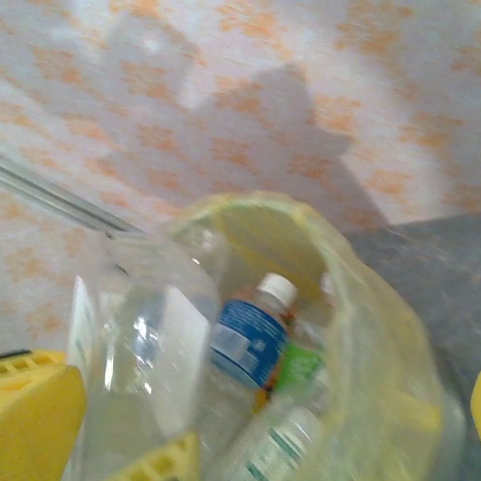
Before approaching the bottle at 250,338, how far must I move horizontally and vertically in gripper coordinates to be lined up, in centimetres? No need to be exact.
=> left 2 cm; down 13 cm
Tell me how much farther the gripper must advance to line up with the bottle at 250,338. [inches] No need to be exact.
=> around 7 in
